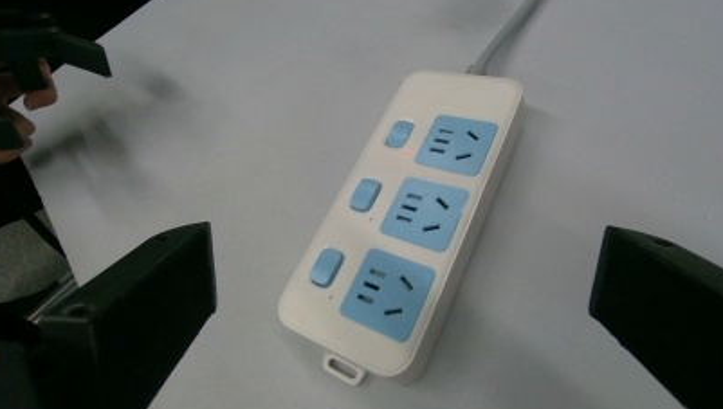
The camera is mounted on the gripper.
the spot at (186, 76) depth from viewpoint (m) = 0.382
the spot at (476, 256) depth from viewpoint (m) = 0.199
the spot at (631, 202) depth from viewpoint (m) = 0.186
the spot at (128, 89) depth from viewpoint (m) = 0.407
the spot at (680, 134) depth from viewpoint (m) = 0.195
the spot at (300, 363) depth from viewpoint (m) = 0.199
